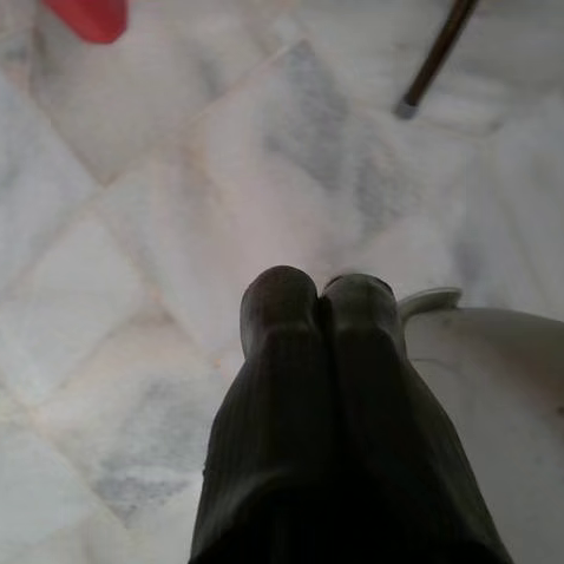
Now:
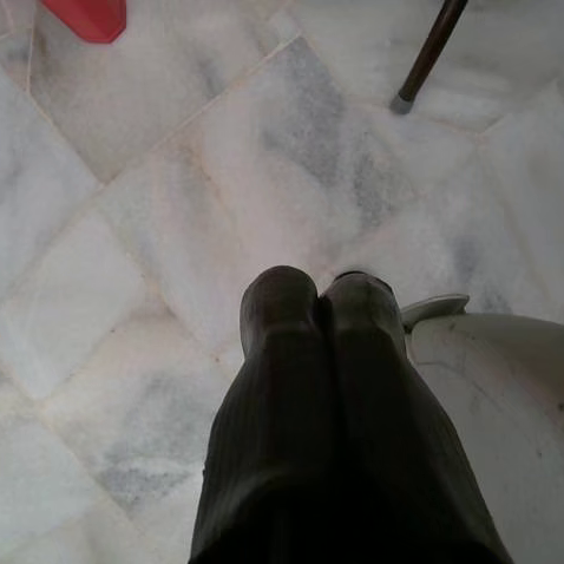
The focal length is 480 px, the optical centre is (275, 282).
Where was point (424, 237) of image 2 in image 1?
[427, 243]
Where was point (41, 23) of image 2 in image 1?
[41, 22]
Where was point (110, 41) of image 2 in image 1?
[111, 42]
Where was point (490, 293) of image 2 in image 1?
[492, 298]
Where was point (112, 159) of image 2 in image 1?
[111, 161]
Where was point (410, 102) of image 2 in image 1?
[414, 106]
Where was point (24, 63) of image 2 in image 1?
[22, 62]
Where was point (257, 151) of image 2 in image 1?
[259, 154]
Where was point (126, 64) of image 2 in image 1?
[127, 65]
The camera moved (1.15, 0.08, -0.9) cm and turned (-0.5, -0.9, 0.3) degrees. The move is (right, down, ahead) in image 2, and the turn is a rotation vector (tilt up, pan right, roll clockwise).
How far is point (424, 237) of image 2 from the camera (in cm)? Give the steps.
Same point in image 1: (427, 243)
Lens distortion: small
With the camera's turn undone = (427, 243) rotated by (0.5, 0.9, -0.3) degrees = (435, 238)
Shift in x = 435 - 424 = 11 px
Pixels from centre = 435 - 275 = 160 px
Depth = (focal length · move right - pixels from centre · move ahead) / shift = (480 · 1.15 - 160 · (-0.9)) / 11 = (552 - (-144)) / 11 = 696 / 11 = 63.3 cm
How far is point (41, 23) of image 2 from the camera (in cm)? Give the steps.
Same point in image 1: (41, 22)
Lens distortion: small
With the camera's turn undone = (41, 22) rotated by (0.5, 0.9, -0.3) degrees = (48, 20)
Shift in x = 48 - 41 = 7 px, too small to triangulate
Depth by eye ≈ 66.1 cm
